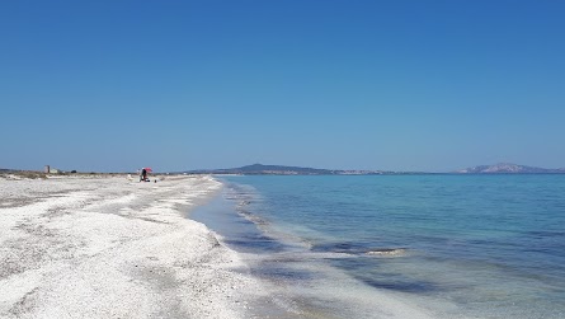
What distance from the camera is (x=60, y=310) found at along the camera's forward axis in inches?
396

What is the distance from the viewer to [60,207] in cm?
3043

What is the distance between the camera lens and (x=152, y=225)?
24910 mm

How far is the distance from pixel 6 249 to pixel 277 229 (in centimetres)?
1600

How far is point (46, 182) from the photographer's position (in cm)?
6997

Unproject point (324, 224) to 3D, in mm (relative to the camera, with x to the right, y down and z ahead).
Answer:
(2850, 4390, 32491)

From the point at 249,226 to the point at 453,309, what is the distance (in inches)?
784

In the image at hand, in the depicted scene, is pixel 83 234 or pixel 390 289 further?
pixel 83 234

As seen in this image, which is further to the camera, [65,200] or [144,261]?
[65,200]

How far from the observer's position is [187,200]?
2016 inches

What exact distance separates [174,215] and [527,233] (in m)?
22.0

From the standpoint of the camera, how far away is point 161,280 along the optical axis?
1355 centimetres

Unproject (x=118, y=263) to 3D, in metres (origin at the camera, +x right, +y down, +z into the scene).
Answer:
(-4.98, 3.19, 15.11)

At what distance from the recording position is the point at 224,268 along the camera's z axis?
16.1 metres

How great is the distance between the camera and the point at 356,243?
23.5 m

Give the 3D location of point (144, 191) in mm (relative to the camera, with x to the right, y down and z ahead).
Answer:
(-16573, 3880, 59694)

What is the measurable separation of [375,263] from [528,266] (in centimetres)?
569

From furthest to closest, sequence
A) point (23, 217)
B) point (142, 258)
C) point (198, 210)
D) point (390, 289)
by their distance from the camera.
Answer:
point (198, 210)
point (23, 217)
point (142, 258)
point (390, 289)

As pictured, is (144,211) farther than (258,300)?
Yes

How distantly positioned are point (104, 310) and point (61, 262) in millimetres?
5097

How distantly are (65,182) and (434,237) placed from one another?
62.8m

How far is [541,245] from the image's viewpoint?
73.5ft

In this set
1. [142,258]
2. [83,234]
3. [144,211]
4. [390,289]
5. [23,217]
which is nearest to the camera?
[390,289]
